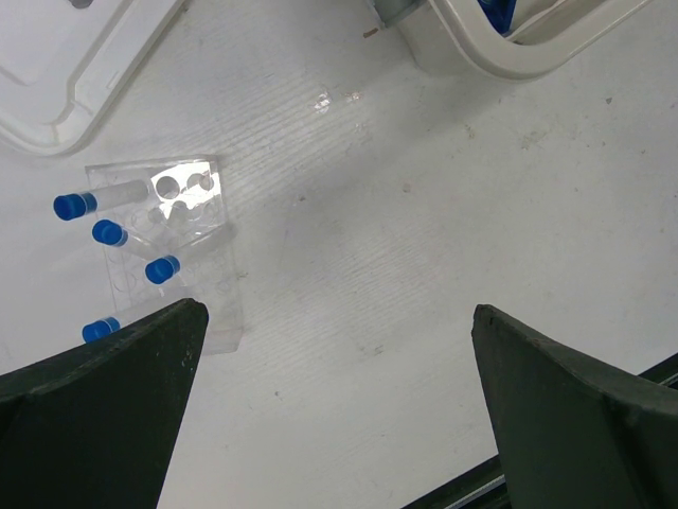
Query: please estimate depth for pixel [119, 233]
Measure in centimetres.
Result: 25.5cm
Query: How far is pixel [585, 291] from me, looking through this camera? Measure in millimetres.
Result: 364mm
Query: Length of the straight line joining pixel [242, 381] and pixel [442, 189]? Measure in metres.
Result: 0.211m
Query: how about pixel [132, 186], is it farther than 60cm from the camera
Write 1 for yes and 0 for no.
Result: 0
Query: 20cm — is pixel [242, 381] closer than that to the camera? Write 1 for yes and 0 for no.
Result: 0
